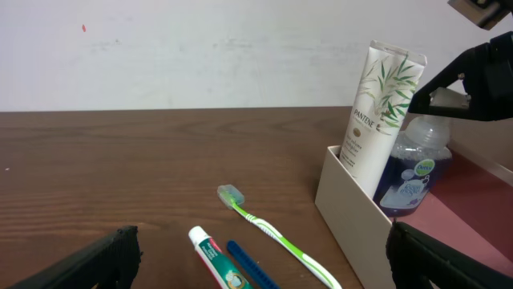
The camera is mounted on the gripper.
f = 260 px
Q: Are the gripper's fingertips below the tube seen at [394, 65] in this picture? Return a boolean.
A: True
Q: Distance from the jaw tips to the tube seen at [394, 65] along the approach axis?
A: 16.6 centimeters
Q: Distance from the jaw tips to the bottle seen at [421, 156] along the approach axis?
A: 18.6 centimeters
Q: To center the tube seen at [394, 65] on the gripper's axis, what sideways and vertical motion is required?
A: 12.0 centimeters right / 3.5 centimeters up
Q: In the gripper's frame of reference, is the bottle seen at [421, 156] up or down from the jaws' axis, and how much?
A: 6.8 centimeters down
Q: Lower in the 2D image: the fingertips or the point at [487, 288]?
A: The point at [487, 288]
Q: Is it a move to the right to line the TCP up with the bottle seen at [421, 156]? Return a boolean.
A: True
